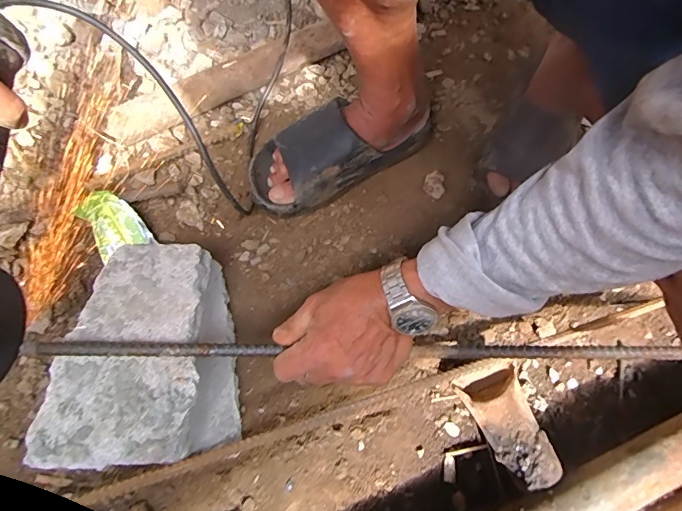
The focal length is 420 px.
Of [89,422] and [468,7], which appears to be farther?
[468,7]

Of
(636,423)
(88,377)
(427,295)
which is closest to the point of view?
(427,295)

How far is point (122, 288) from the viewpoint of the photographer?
392mm

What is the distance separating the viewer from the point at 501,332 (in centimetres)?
49.5

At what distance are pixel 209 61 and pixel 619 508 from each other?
711 mm

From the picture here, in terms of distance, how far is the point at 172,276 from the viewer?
1.306 ft

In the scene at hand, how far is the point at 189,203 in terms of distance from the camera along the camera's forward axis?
528mm

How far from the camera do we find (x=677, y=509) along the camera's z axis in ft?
1.22

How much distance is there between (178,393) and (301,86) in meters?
0.45

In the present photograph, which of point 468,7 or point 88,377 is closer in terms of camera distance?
point 88,377

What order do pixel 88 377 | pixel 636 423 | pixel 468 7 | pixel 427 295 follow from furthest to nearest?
pixel 468 7
pixel 636 423
pixel 88 377
pixel 427 295

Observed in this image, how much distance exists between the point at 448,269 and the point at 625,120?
14.2cm

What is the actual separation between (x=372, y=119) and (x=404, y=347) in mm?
273

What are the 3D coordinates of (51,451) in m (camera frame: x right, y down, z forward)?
(-0.227, 0.154, 0.327)

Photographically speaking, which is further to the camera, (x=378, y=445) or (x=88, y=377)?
(x=378, y=445)

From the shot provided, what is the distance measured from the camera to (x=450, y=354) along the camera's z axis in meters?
0.38

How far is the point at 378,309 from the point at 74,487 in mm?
356

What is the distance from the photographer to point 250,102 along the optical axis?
0.59m

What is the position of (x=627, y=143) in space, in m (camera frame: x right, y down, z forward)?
(0.173, -0.068, 0.251)

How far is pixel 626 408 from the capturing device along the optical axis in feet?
1.52

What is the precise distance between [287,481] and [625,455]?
0.32 metres

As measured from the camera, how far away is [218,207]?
532 mm

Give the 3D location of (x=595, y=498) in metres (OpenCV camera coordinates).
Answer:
(0.223, 0.213, 0.364)
